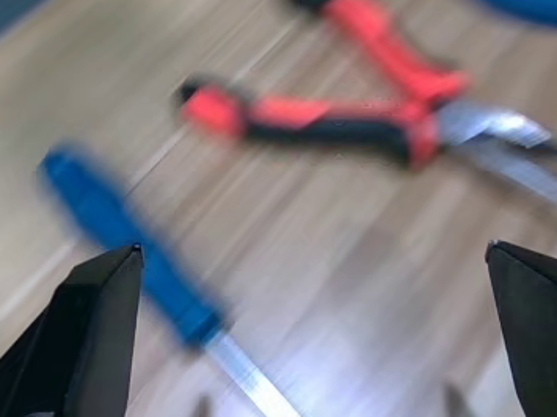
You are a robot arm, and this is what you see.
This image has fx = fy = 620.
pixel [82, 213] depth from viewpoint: 7.9 in.
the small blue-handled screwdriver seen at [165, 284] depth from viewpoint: 7.2 in.
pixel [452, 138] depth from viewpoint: 8.2 in.
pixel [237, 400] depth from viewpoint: 6.7 in.
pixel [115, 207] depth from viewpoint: 7.9 in.
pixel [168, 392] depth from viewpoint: 6.9 in.
